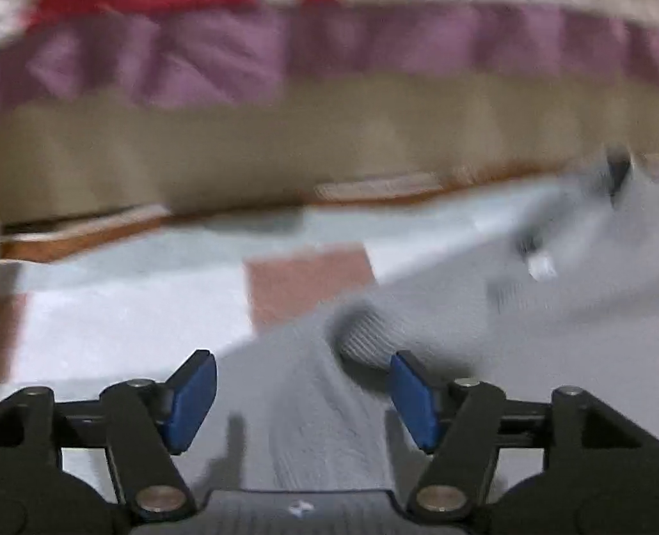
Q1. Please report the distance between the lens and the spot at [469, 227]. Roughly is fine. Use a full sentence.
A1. The camera sees the spot at [469, 227] at a depth of 27cm.

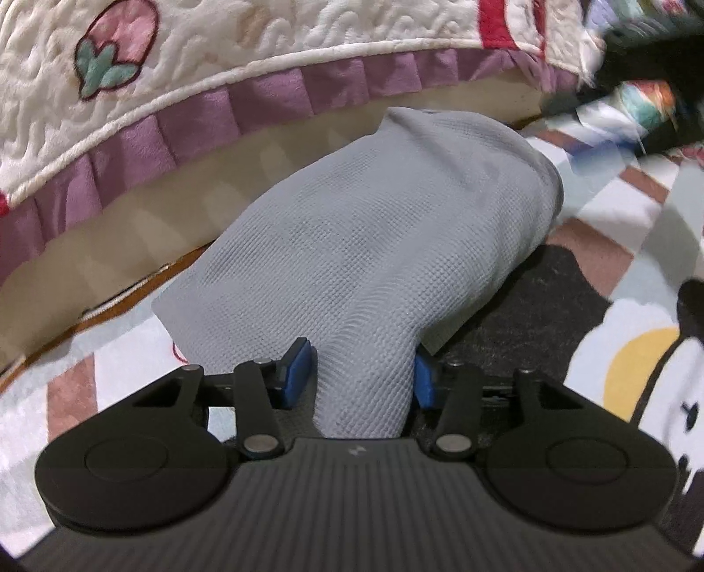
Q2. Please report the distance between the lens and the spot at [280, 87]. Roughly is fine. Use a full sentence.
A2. The camera sees the spot at [280, 87] at a depth of 22cm.

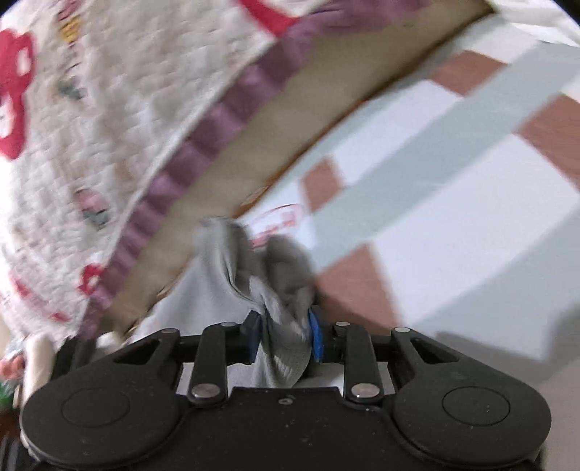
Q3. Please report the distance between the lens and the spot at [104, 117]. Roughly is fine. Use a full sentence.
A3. The camera sees the spot at [104, 117] at a depth of 24cm.

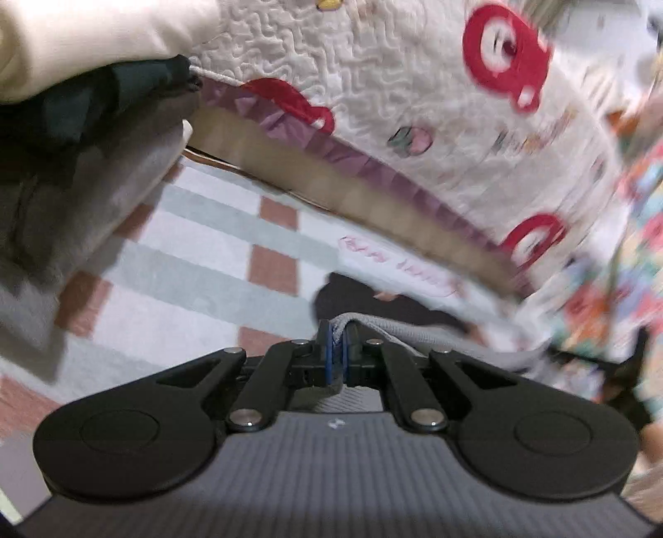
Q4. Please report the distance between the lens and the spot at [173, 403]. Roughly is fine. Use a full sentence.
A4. The camera sees the spot at [173, 403] at a depth of 6cm.

